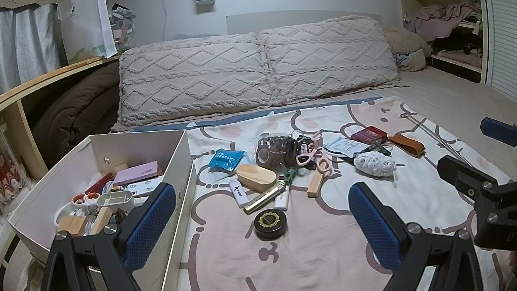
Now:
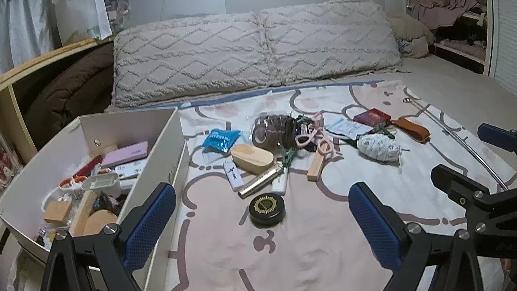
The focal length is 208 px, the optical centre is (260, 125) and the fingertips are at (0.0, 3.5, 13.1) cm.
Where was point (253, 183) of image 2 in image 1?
[257, 200]
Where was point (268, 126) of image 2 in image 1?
[271, 147]
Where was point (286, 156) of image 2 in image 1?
[287, 175]
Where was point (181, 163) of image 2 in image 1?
[190, 182]
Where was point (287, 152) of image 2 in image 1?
[288, 171]
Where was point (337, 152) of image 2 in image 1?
[335, 169]
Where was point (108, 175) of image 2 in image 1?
[122, 193]
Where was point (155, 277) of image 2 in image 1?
[168, 286]
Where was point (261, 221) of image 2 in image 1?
[265, 234]
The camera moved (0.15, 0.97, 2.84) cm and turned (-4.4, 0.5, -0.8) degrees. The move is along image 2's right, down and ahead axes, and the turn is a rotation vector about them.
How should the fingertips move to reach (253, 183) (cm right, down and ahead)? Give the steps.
In image 1: (257, 200)
Lens distortion: small
Without the rotation = (257, 200) rotated by (4.4, -0.5, 0.8) degrees = (254, 182)
Disparity in x = 254 - 253 = 1 px, too small to triangulate
Depth ≈ 31.0 cm
Right of the camera ≈ -1.0 cm
Down from the camera ≈ 8.9 cm
From the fingertips = (right, down, depth) - fingertips = (-1.0, 8.9, 31.0) - (0.0, 3.5, 13.1) = (-1.0, 5.4, 17.9) cm
Would the fingertips close on that exact spot? no
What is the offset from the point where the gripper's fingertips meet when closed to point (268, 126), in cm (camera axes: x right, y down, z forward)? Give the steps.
In image 1: (271, 147)
Lens distortion: small
Without the rotation = (271, 147) rotated by (4.4, -0.5, 0.8) degrees = (269, 131)
Disparity in y = 131 - 126 = 5 px, too small to triangulate
Depth ≈ 36.9 cm
Right of the camera = (x - centre x) × depth / focal length = (268 - 260) × 36.9 / 208 = 1.4 cm
Down from the camera = (y - centre y) × depth / focal length = (126 - 125) × 36.9 / 208 = 0.2 cm
From the fingertips = (right, down, depth) - fingertips = (1.4, 0.2, 36.9) - (0.0, 3.5, 13.1) = (1.4, -3.3, 23.8) cm
Would the fingertips close on that exact spot? no
